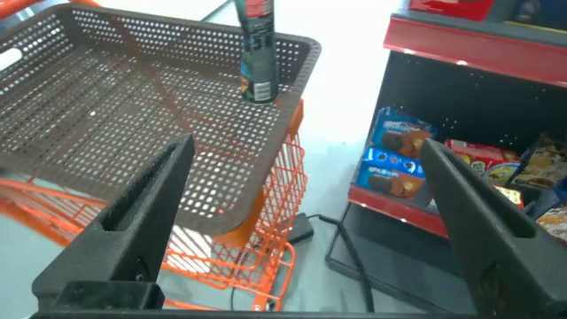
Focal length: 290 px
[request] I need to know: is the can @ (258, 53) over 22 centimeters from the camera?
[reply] Yes.
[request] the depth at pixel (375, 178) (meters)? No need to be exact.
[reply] 0.73
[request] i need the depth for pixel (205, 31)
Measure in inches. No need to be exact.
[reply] 20
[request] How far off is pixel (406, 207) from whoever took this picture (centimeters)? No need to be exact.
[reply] 75
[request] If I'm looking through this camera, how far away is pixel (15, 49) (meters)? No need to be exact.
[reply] 0.51
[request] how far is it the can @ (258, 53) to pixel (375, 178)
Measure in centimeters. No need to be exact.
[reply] 45
